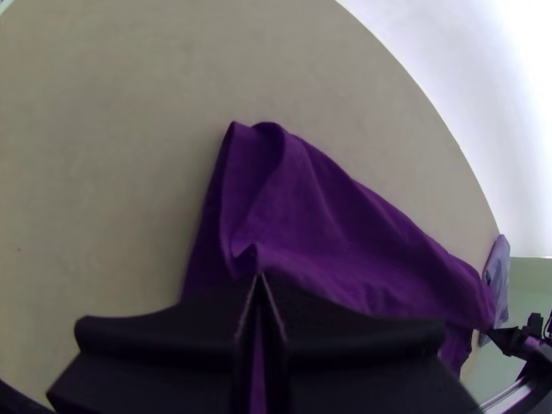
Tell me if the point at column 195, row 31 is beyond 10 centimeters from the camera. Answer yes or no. yes
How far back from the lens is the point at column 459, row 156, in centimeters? 39 centimeters, roughly.
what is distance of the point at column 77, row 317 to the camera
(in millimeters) I'd estimate 126 millimeters.
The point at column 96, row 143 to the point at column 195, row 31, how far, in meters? It comes to 0.12 meters.
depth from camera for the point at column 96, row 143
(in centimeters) The depth is 14 centimeters.
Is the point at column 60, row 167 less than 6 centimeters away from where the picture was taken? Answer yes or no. no
